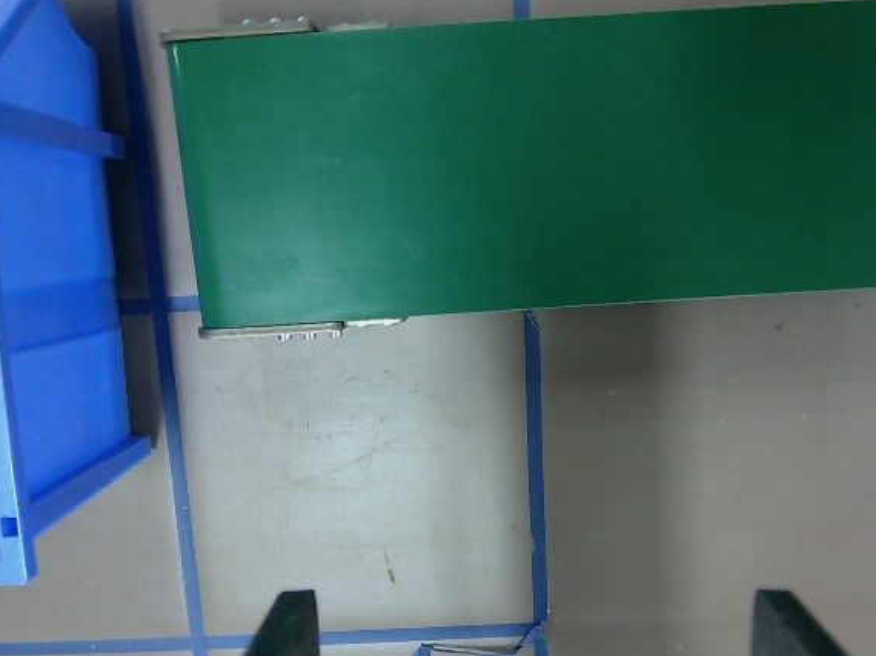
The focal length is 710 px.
[INFO] lateral correction for the blue bin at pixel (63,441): left
